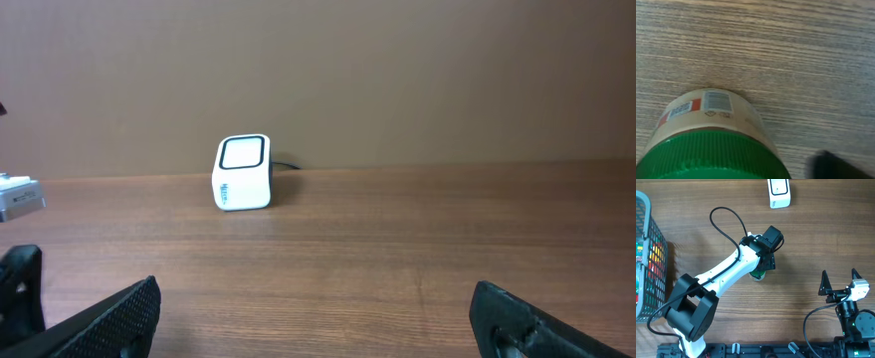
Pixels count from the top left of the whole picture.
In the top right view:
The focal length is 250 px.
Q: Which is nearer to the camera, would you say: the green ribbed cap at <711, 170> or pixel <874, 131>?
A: The green ribbed cap at <711, 170>.
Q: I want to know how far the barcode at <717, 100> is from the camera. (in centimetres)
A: 12.8 centimetres.
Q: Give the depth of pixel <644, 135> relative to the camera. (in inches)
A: 6.1 inches.
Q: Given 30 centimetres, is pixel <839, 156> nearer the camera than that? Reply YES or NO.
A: YES.
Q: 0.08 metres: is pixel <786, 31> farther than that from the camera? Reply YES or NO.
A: YES.
